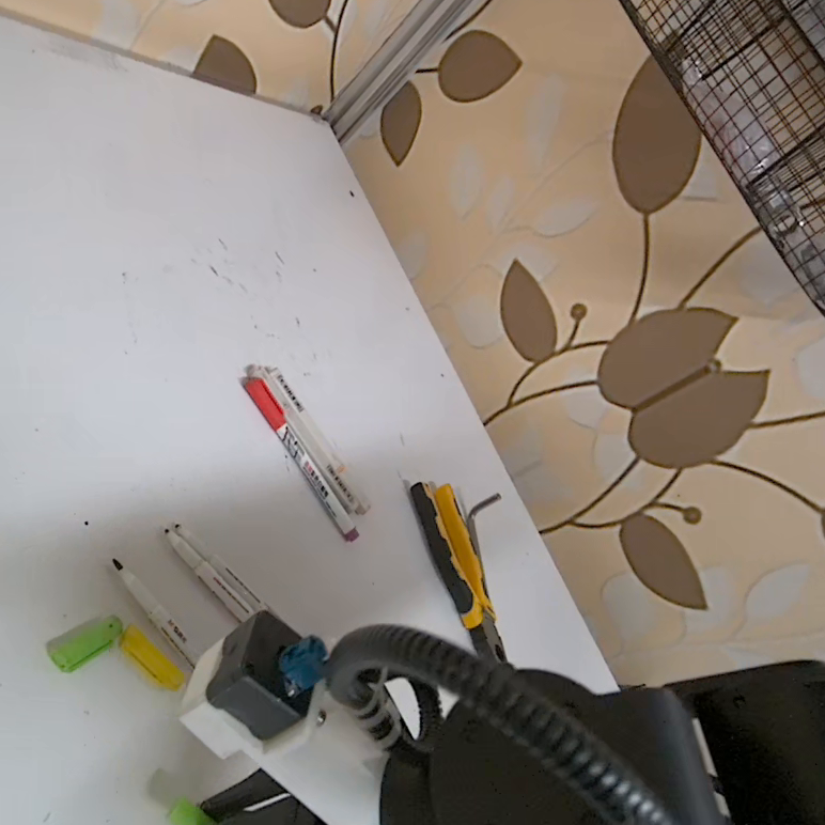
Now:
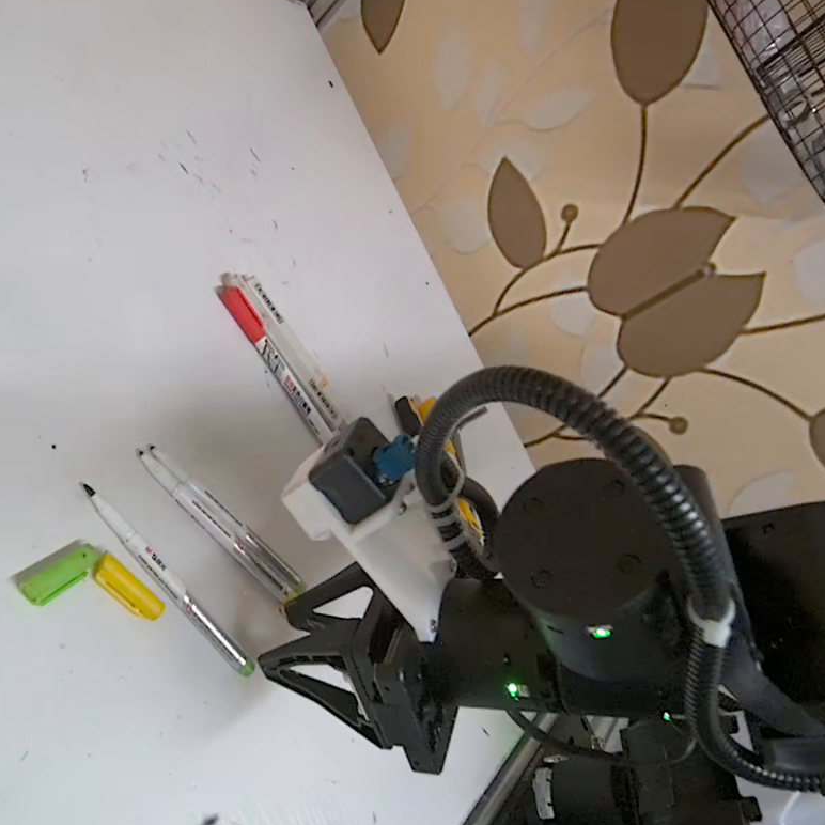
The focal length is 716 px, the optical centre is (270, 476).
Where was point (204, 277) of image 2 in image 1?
[231, 369]
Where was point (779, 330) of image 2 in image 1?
[786, 425]
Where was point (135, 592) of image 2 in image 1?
[156, 663]
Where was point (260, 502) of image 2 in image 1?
[274, 583]
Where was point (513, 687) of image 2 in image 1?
moved
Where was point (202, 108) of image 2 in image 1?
[232, 217]
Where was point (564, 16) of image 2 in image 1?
[568, 135]
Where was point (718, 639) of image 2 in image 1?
moved
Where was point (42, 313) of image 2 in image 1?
[80, 401]
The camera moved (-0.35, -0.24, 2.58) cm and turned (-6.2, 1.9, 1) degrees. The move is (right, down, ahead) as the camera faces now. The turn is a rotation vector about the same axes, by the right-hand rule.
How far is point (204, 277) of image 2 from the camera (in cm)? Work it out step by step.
Match in image 1: (231, 369)
Lens distortion: small, but non-square pixels can throw off triangulation
Estimated depth ≈ 51.4 cm
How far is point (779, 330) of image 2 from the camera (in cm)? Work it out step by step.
Match in image 1: (786, 425)
Lens distortion: small, but non-square pixels can throw off triangulation
Estimated depth ≈ 65.5 cm
